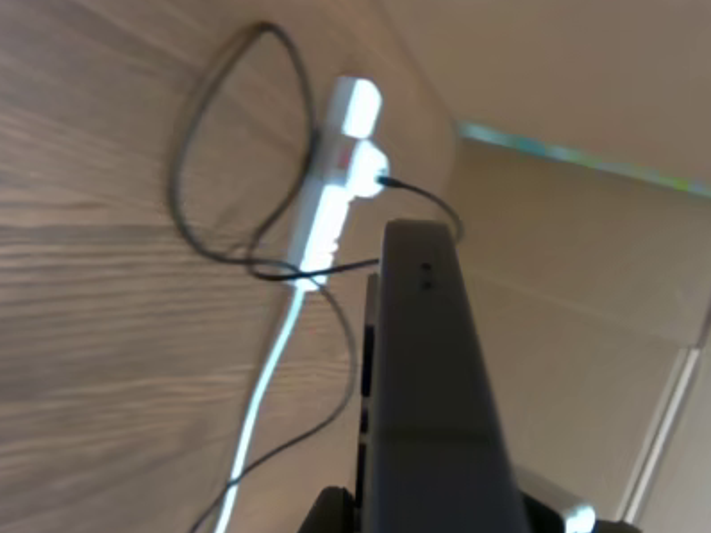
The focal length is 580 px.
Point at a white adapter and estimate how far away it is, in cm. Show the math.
Location: (347, 163)
Edge pixels: (318, 268), (373, 85)
Size in pixels = sqrt((373 - 318)^2 + (268 - 85)^2) = 191 px
Physical size: about 18.4 cm
Depth = focal length * physical size / size in pixels = 580 * 18.4 / 191 = 55.9 cm
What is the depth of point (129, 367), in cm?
41.1
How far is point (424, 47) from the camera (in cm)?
65.3
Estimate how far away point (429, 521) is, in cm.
6.5
